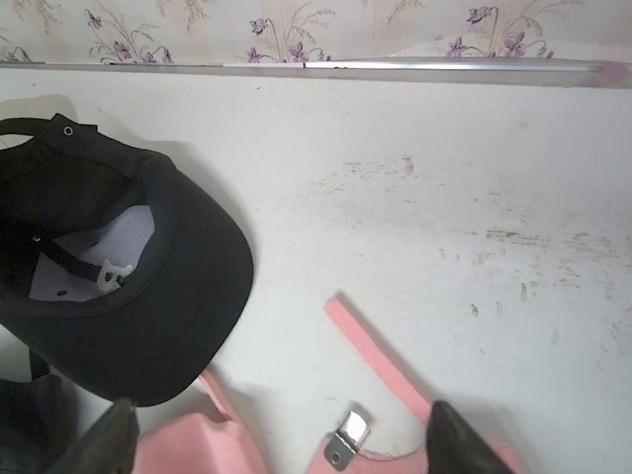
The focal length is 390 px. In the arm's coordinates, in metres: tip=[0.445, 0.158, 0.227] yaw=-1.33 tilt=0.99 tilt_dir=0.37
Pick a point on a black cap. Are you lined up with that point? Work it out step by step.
Black cap: at (136, 341)
Where the gripper would land, going straight down: (331, 431)
Error right in the image ≈ -0.140 m
Error up in the image ≈ 0.054 m
Image right, in the arm's axes = (cos(yaw), sin(yaw)) = (cos(-1.33), sin(-1.33)) = (0.238, -0.971)
Image up, in the arm's axes = (-sin(yaw), cos(yaw)) = (0.971, 0.238)
Move = error right × image right + error up × image up = -0.140 × (0.238, -0.971) + 0.054 × (0.971, 0.238) = (0.019, 0.149) m
Target = tip + move = (0.445, 0.158) + (0.019, 0.149) = (0.464, 0.307) m
Length of the move = √(0.019² + 0.149²) = 0.150 m
Lined up (within 0.02 m)? 0.150 ≥ 0.02, so no
